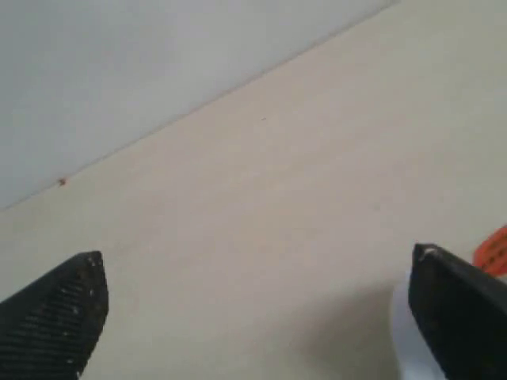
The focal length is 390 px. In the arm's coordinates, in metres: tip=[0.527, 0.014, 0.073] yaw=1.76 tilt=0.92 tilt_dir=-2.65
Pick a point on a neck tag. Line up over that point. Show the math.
Neck tag: at (495, 248)
Where the gripper would land: (328, 325)
Gap right in the picture ≈ 0.086 m
Gap up in the picture ≈ 0.032 m
Picture right, in the arm's axes = (cos(yaw), sin(yaw)) = (cos(1.76), sin(1.76)) = (-0.188, 0.982)
Picture up, in the arm's axes = (-sin(yaw), cos(yaw)) = (-0.982, -0.188)
Move = gap right × picture right + gap up × picture up = 0.086 × (-0.188, 0.982) + 0.032 × (-0.982, -0.188) = (-0.048, 0.078) m
Goal = tip + move = (0.527, 0.014) + (-0.048, 0.078) = (0.479, 0.092) m
Distance to move = √((-0.048)² + 0.078²) = 0.092 m
Lined up to begin with (within 0.02 m)? 0.092 ≥ 0.02, so no
